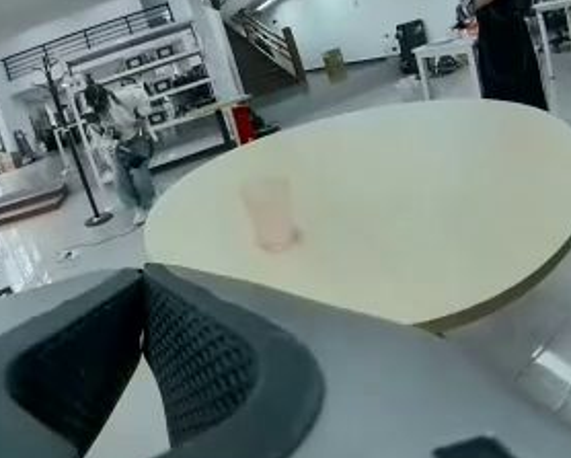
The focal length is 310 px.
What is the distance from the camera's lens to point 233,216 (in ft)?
2.33

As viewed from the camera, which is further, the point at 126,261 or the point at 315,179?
the point at 126,261

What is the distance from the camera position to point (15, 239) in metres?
2.51

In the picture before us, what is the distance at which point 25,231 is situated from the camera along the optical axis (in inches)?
106.01

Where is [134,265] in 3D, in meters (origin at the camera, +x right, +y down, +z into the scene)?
(-0.974, 0.301, 2.006)

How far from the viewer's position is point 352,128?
1.09m

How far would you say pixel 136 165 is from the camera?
2.56 metres

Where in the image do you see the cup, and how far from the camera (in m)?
(270, 212), 0.534 m

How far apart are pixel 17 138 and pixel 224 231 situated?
16.766 feet

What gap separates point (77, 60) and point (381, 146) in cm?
398.4

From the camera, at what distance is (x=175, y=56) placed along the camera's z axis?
3474mm

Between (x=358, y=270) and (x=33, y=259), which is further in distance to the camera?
(x=33, y=259)

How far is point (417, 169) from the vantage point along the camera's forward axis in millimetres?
699

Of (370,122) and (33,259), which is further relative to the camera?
(33,259)

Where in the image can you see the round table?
(459, 192)

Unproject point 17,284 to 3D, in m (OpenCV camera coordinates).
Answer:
(-1.853, 0.584, 1.809)

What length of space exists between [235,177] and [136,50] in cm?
357.1

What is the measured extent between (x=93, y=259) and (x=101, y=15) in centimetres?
414.6

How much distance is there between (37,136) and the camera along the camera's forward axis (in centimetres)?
373.5
